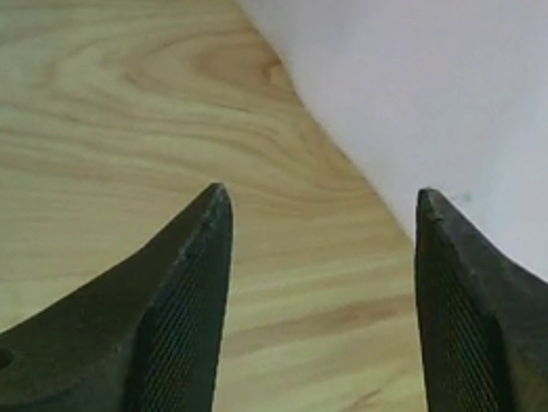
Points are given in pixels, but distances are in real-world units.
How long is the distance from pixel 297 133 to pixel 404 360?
0.17 metres

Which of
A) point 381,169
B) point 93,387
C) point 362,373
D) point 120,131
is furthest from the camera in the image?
point 362,373

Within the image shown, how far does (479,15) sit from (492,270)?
5.58 inches

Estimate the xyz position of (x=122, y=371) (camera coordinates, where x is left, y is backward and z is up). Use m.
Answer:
(0.013, -0.076, -0.014)

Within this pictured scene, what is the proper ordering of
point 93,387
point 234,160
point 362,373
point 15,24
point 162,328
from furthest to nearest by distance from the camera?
point 362,373 > point 234,160 > point 15,24 > point 162,328 > point 93,387

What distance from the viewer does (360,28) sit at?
21.0 centimetres

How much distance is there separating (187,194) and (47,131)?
0.05 m

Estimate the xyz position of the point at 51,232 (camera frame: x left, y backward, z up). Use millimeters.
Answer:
(54, -208, -6)

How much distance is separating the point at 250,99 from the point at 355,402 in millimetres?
201

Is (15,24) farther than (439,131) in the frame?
No

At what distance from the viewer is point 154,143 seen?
204 mm

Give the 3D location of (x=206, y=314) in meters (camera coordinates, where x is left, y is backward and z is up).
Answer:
(0.009, -0.119, -0.015)

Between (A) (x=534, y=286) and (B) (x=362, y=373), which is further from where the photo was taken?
(B) (x=362, y=373)

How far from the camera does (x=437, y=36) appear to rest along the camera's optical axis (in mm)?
227

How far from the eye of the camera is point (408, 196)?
0.886 feet

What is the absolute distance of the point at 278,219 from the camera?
0.25 m

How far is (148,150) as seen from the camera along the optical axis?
205mm

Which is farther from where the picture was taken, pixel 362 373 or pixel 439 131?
pixel 362 373

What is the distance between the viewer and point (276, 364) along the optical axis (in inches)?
12.30

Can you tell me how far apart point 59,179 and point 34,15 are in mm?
46

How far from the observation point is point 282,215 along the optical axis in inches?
9.87

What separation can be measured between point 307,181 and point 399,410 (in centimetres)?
19.9

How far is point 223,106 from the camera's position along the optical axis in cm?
20.7
